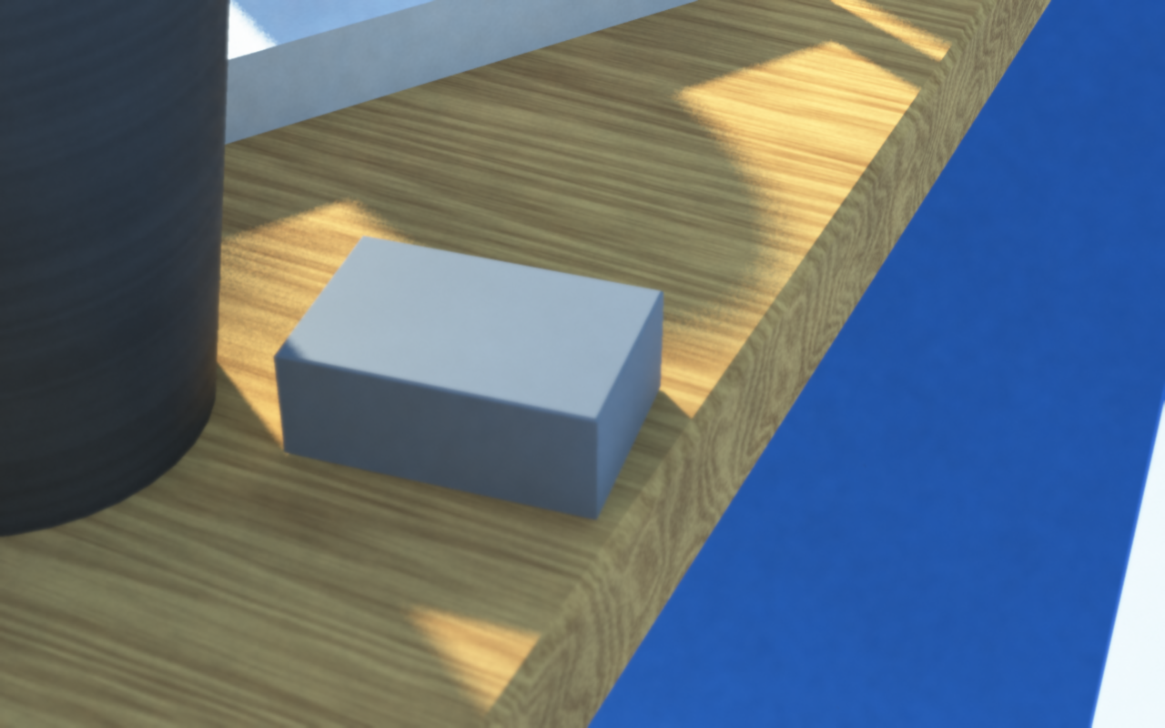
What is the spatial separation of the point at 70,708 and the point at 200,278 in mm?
64

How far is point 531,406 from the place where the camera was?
28.9 cm

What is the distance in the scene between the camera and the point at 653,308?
0.308 m

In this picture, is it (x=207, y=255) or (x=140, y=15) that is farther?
(x=207, y=255)

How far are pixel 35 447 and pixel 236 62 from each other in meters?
0.113

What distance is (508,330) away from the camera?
0.303 m

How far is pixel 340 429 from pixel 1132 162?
2.214 feet

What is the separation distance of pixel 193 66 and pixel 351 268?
0.056m

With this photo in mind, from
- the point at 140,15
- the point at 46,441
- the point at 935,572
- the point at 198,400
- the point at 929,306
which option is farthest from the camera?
the point at 935,572

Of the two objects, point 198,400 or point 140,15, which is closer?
point 140,15

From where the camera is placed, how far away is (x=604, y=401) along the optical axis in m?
0.290

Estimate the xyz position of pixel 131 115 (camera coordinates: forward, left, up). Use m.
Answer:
(0.259, 0.057, 0.032)

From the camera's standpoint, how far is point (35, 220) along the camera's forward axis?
10.18 inches

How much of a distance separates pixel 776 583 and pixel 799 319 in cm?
81.3

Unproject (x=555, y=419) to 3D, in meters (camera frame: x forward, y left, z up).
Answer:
(0.289, 0.004, -0.008)

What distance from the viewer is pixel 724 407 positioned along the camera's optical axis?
0.325 m

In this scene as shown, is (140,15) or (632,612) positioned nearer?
(140,15)

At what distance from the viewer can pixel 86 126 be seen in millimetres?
254

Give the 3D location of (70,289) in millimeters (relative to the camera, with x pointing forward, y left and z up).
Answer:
(269, 68, 10)

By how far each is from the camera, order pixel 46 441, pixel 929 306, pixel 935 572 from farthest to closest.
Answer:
1. pixel 935 572
2. pixel 929 306
3. pixel 46 441

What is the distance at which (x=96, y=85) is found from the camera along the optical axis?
0.252 m

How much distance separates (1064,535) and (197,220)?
2.696 feet

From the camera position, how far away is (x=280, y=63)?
380 mm
